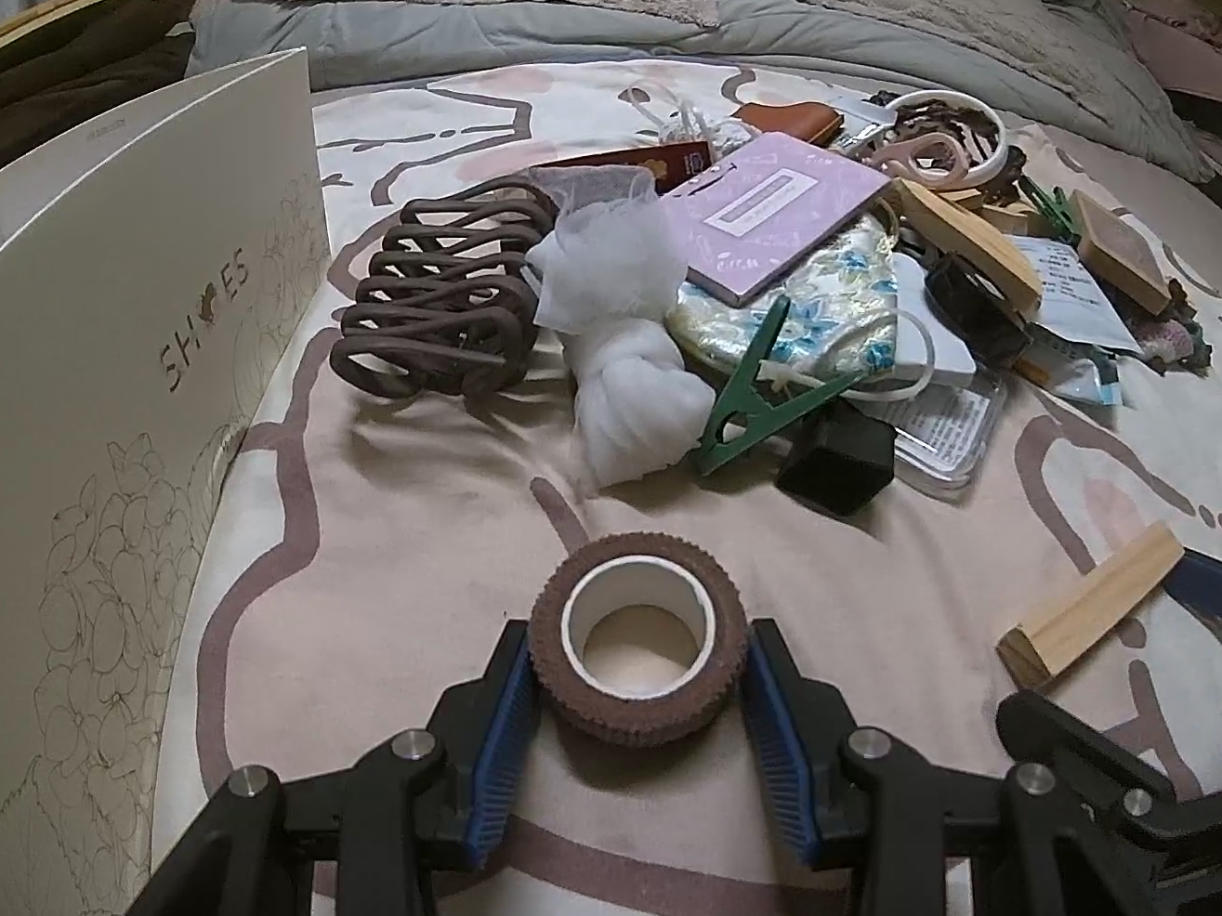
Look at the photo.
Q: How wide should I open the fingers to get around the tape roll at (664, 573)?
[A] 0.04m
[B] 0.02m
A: [A] 0.04m
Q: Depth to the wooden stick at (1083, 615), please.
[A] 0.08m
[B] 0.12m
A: [B] 0.12m
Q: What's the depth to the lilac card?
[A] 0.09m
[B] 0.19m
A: [B] 0.19m
